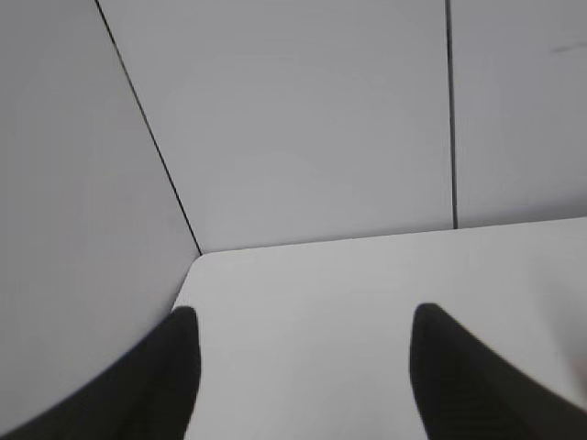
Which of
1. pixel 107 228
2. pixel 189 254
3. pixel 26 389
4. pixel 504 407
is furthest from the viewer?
pixel 189 254

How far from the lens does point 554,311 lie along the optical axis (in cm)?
49.1

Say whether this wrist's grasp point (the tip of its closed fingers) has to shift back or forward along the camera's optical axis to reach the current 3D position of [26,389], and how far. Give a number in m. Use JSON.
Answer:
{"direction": "forward", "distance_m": 0.269}

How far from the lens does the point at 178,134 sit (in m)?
0.61

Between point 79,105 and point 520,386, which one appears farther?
point 79,105

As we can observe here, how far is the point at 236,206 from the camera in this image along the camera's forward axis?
0.67m

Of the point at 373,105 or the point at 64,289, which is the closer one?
the point at 64,289

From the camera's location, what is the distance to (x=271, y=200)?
66.0cm

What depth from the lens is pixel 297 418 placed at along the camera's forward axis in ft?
1.47

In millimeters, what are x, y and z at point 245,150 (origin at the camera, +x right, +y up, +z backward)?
(-66, 74, -617)

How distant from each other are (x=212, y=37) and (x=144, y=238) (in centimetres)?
26.4

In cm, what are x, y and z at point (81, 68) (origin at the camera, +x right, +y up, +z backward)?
(-22.8, 14.7, -48.8)

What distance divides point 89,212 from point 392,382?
36.2 cm

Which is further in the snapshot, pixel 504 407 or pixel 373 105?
pixel 373 105

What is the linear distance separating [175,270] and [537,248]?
48.6 centimetres

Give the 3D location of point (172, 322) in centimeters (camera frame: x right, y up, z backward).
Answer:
(-2.8, -2.7, -10.6)

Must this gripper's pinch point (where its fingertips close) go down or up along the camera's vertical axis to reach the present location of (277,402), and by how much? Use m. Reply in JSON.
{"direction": "down", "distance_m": 0.169}

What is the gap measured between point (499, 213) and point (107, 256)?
0.52 m

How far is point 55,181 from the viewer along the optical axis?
440mm

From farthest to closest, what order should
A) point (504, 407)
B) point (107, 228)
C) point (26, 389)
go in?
point (107, 228) > point (26, 389) > point (504, 407)

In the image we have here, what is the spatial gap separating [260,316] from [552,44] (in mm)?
464

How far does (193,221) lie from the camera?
695 mm

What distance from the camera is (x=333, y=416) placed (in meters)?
0.44

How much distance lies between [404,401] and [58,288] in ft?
1.15

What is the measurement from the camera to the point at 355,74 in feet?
1.78

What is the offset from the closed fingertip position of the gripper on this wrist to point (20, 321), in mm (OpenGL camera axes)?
(-236, -64, -269)

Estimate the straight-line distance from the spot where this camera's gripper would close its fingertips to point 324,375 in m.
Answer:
0.39
